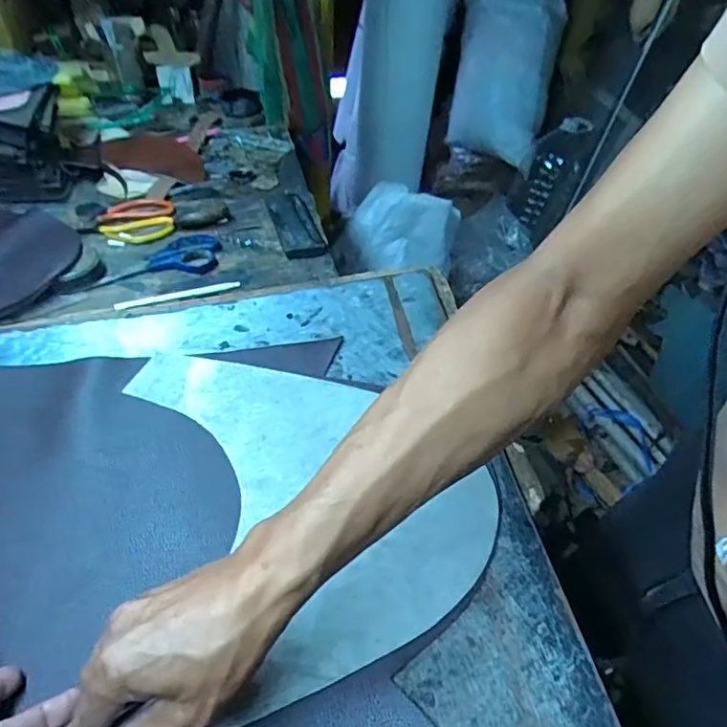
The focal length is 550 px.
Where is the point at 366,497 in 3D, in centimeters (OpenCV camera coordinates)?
(0.2, 7.2, 29.6)

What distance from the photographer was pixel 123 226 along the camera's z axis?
75.2 centimetres

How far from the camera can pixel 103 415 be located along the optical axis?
506 millimetres

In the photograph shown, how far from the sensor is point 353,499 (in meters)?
0.29

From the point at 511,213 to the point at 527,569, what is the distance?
1.54 metres

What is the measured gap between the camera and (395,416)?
31.2 cm

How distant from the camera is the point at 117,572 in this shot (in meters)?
0.40

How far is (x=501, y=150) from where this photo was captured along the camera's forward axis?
1866 mm

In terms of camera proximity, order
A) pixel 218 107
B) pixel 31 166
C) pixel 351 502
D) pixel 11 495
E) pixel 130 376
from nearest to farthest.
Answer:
pixel 351 502 → pixel 11 495 → pixel 130 376 → pixel 31 166 → pixel 218 107

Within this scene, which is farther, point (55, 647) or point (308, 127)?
point (308, 127)

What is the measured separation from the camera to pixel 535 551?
41.3cm

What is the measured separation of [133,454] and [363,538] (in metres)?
0.26

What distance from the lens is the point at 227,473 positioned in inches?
18.09

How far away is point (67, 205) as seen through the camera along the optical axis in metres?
0.84

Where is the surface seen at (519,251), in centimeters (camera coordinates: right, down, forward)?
(49.6, -35.7, 174.3)

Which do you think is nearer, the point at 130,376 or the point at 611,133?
the point at 130,376

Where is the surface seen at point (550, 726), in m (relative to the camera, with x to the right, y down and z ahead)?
(0.116, 0.225, 0.340)

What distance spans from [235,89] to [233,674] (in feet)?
3.59

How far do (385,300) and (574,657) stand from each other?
1.213 ft

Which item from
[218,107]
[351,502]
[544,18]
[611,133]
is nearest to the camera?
[351,502]

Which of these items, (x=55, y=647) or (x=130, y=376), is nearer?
(x=55, y=647)

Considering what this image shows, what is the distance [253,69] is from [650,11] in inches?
42.42

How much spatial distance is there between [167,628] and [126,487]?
0.656 ft
